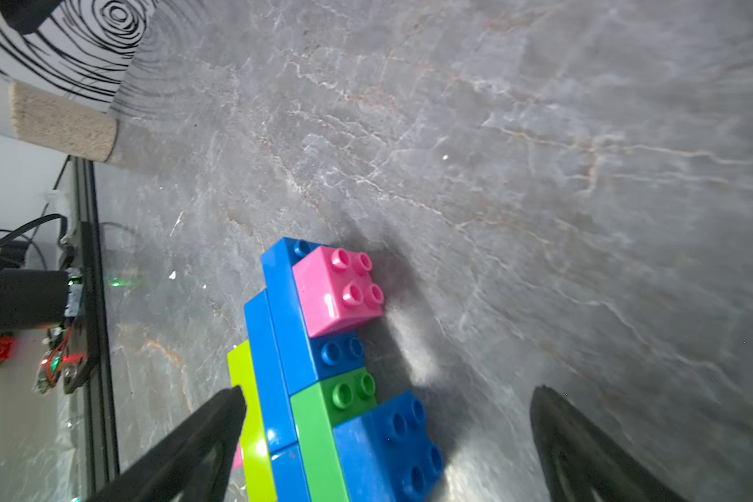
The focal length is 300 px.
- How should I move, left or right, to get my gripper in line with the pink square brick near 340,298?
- Left, as far as I can tell.
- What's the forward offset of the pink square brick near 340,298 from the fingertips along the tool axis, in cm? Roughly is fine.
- 4 centimetres from the fingertips.
